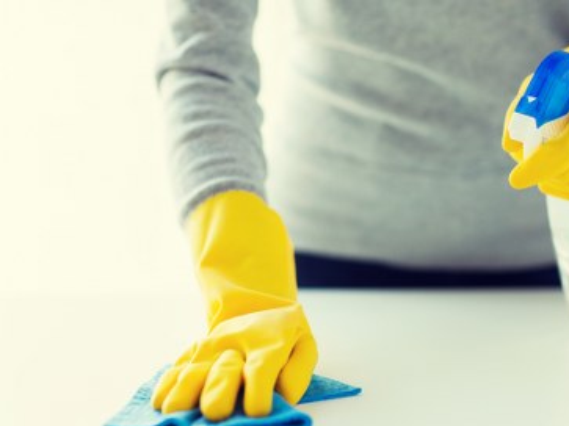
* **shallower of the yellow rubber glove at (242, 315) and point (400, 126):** the yellow rubber glove at (242, 315)
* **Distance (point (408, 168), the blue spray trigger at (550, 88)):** 2 feet
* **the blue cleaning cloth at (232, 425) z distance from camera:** 4 feet
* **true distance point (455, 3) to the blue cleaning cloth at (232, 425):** 2 feet
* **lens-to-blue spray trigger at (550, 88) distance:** 4 feet
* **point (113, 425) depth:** 4 feet
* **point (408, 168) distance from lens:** 6 feet
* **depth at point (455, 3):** 6 feet
